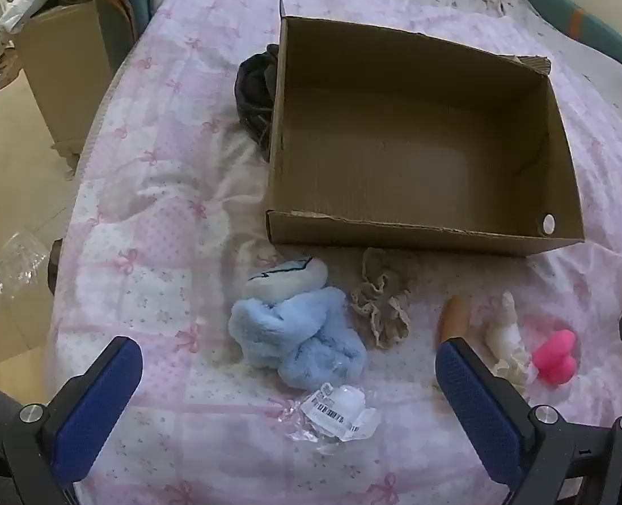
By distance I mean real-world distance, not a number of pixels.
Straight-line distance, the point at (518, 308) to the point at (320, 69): 11.8 inches.
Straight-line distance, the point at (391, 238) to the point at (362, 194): 3.3 inches.
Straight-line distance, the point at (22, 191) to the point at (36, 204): 4.9 inches.
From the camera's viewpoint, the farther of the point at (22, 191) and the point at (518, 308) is the point at (22, 191).
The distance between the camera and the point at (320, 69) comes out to 12.5 inches.
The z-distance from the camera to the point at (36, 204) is 35.1 inches.
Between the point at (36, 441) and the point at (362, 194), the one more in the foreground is the point at (36, 441).
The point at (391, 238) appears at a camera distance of 10.4 inches.
